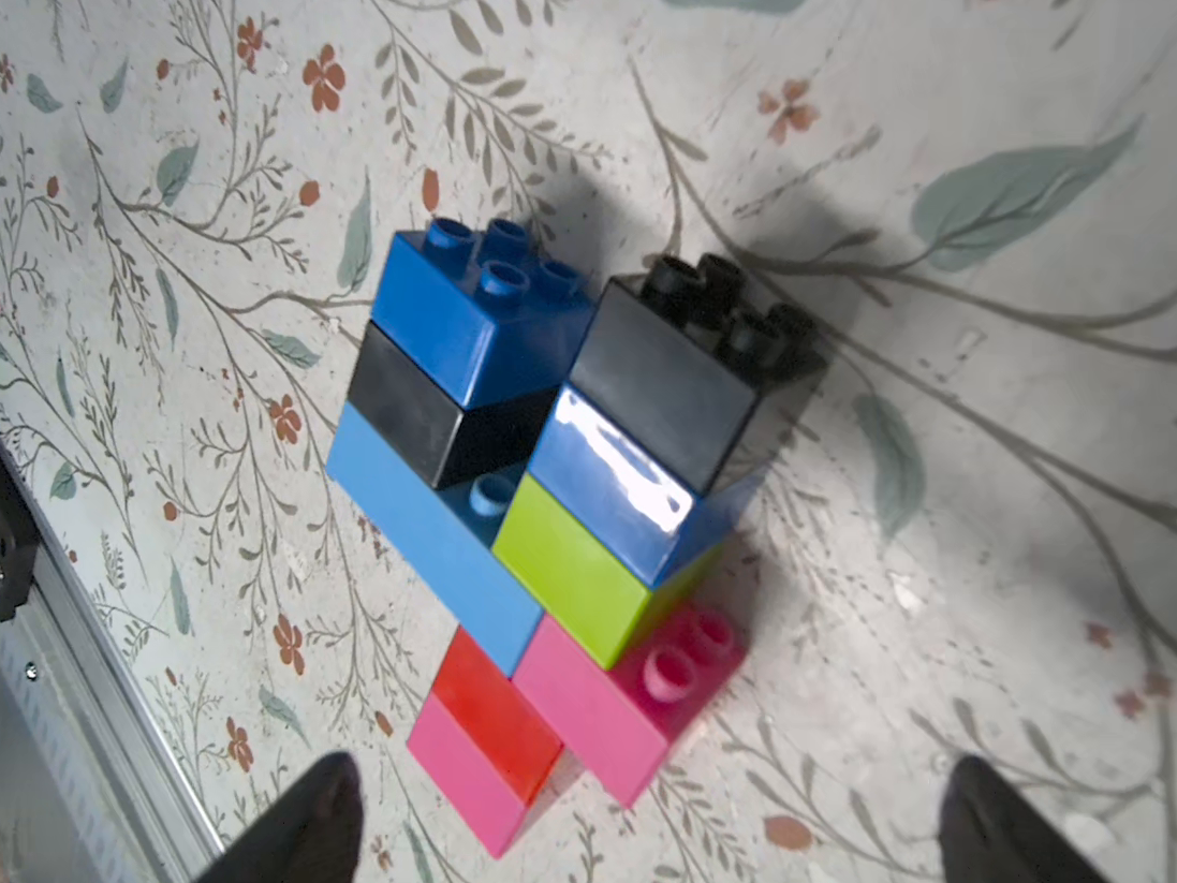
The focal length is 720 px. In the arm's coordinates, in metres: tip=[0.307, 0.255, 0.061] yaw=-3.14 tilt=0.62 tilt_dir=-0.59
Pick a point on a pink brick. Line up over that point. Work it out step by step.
Pink brick: at (619, 716)
Spot straight below the gripper: (803, 627)
Offset right in the image ≈ -0.023 m
Offset up in the image ≈ -0.009 m
Image right, in the arm's axes = (cos(yaw), sin(yaw)) = (cos(-3.14), sin(-3.14)) = (-1.000, -0.002)
Image up, in the arm's axes = (-sin(yaw), cos(yaw)) = (0.002, -1.000)
Move = offset right × image right + offset up × image up = -0.023 × (-1.000, -0.002) + (-0.009) × (0.002, -1.000) = (0.023, 0.009) m
Goal = tip + move = (0.307, 0.255) + (0.023, 0.009) = (0.330, 0.264) m
Distance to move = √(0.023² + 0.009²) = 0.025 m
Lined up before moving (within 0.02 m)? 0.025 ≥ 0.02, so no
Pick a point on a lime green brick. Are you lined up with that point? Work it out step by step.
Lime green brick: at (598, 600)
Spot straight below the gripper: (803, 627)
Offset right in the image ≈ -0.027 m
Offset up in the image ≈ 0.010 m
Image right, in the arm's axes = (cos(yaw), sin(yaw)) = (cos(-3.14), sin(-3.14)) = (-1.000, -0.002)
Image up, in the arm's axes = (-sin(yaw), cos(yaw)) = (0.002, -1.000)
Move = offset right × image right + offset up × image up = -0.027 × (-1.000, -0.002) + 0.010 × (0.002, -1.000) = (0.027, -0.010) m
Goal = tip + move = (0.307, 0.255) + (0.027, -0.010) = (0.334, 0.245) m
Distance to move = √(0.027² + (-0.010)²) = 0.029 m
Lined up (within 0.02 m)? 0.029 ≥ 0.02, so no
